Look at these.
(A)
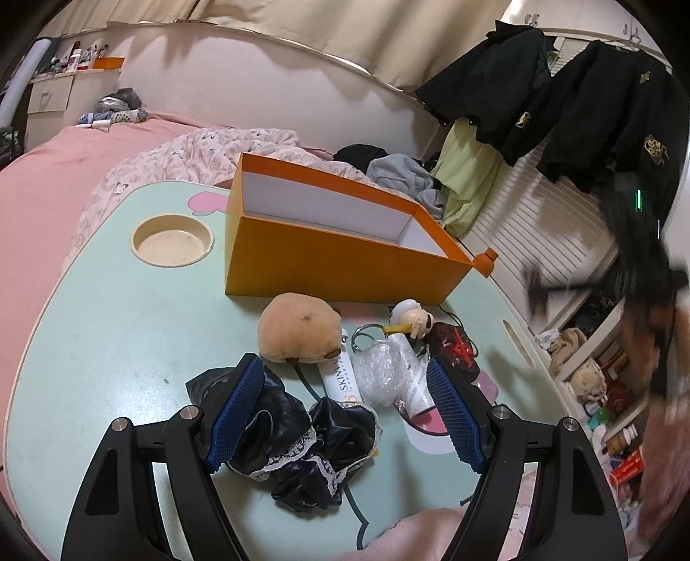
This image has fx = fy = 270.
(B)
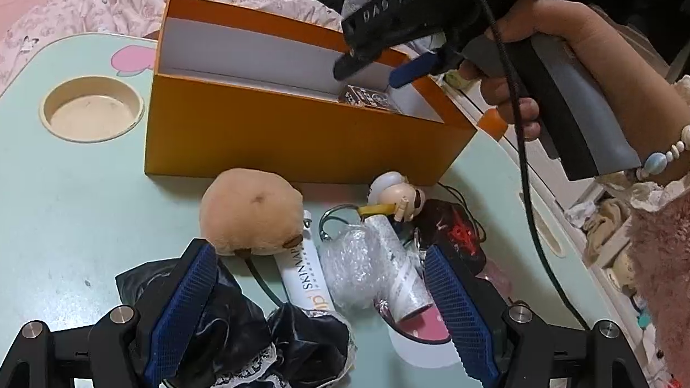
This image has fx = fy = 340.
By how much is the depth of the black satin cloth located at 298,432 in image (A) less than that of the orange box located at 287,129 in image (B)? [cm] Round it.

11

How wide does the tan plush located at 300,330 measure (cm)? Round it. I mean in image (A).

5

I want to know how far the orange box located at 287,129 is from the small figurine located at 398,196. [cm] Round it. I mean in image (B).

8

